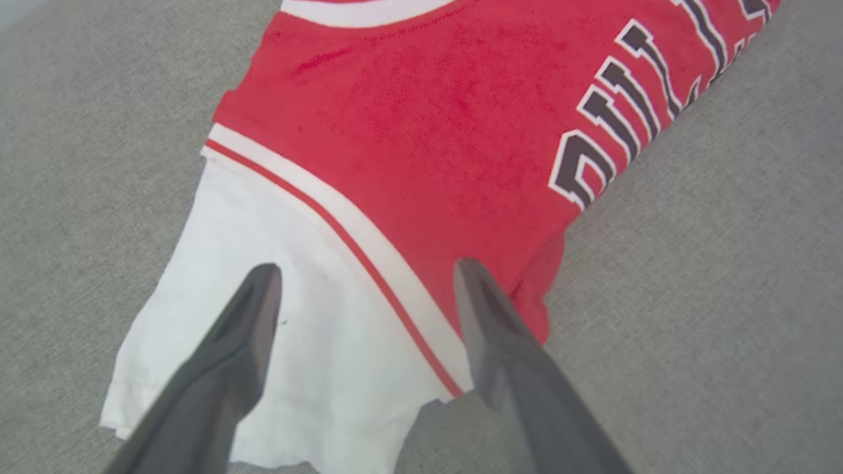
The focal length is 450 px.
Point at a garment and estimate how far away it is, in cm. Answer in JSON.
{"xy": [484, 63], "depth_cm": 18.7}
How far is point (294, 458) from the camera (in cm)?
17.1
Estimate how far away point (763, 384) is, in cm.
18.0
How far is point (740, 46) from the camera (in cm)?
20.0
